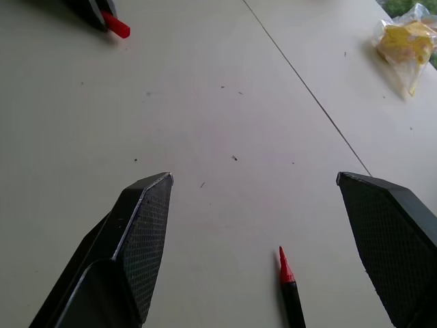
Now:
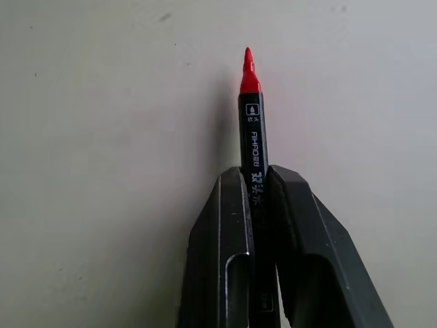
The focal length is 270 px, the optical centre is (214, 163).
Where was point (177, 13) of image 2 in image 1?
[200, 171]
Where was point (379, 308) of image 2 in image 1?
on the gripper
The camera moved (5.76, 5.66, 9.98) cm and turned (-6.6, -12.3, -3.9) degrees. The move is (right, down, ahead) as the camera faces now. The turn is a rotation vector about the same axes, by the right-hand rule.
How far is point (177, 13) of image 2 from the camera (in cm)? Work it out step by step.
Same point in image 1: (200, 171)
Lens distortion: small
Without the rotation = (200, 171) rotated by (6.6, 12.3, 3.9) degrees = (259, 141)
Disparity in y = 141 − 13 = 128 px
Pixels from centre = 141 − 163 = -22 px
Depth = (focal length × move down − pixels from centre × move ahead) ÷ disparity = (270 × 5.66 − (-22) × 9.98) ÷ 128 = (1528.2 − (-219.56)) ÷ 128 = 1747.76 ÷ 128 = 13.7 cm
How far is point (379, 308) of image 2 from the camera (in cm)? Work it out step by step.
Same point in image 1: it moves with the camera, so can't triangulate
Depth by eye ≈ 5.3 cm
